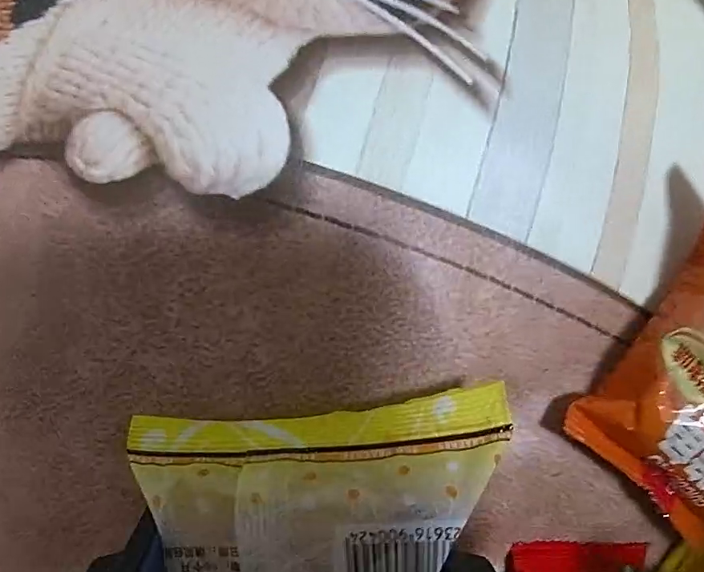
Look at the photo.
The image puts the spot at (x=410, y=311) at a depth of 0.193 meters.
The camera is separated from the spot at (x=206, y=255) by 0.192 meters.
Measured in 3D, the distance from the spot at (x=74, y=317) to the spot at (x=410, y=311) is 0.140 meters.
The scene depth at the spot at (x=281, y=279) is 0.192 meters.
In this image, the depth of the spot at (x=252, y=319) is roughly 0.190 meters.
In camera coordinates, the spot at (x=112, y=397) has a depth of 0.184 meters.
